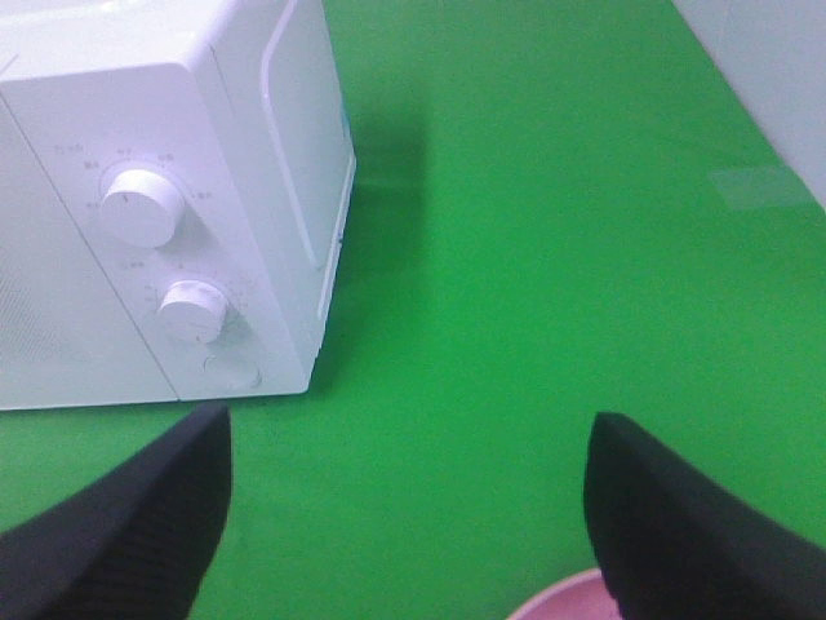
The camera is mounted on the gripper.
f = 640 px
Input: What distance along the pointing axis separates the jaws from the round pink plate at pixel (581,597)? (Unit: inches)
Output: ~5.4 in
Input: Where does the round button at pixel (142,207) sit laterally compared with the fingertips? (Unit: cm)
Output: 12.8 cm to the left
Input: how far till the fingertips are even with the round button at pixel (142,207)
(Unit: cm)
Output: ~21.2 cm
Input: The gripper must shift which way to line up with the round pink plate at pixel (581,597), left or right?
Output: right
